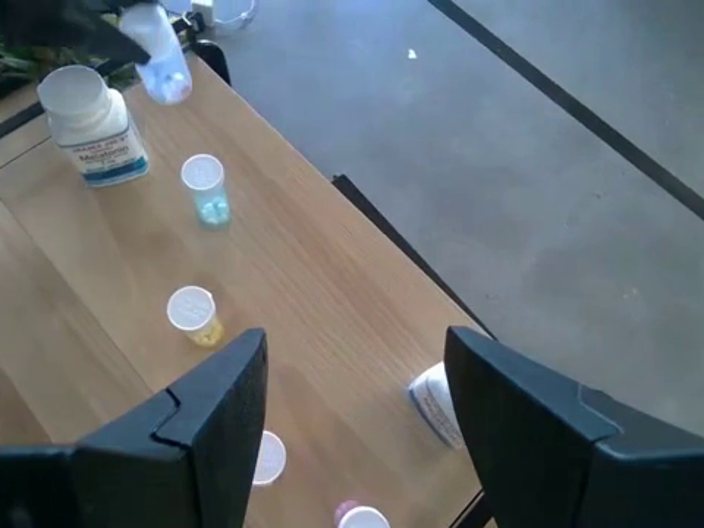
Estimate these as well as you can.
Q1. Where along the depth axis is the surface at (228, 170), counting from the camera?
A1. approximately 37 cm

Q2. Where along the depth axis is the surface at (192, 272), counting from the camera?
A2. approximately 33 cm

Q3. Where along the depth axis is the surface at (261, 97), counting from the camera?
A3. approximately 160 cm

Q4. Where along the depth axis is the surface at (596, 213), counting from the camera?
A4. approximately 159 cm

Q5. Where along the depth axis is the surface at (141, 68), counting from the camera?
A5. approximately 33 cm

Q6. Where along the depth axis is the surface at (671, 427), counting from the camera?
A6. approximately 7 cm

